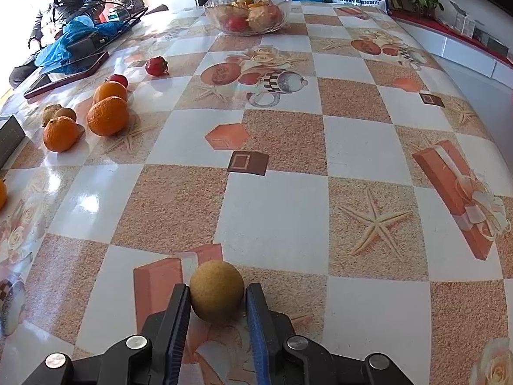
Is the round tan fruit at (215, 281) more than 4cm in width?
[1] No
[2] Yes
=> [1]
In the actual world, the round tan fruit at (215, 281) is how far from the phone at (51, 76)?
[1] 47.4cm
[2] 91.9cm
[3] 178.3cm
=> [1]
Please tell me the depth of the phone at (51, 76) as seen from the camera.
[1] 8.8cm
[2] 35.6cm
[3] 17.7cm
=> [2]
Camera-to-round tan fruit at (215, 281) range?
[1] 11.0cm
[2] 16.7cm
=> [1]
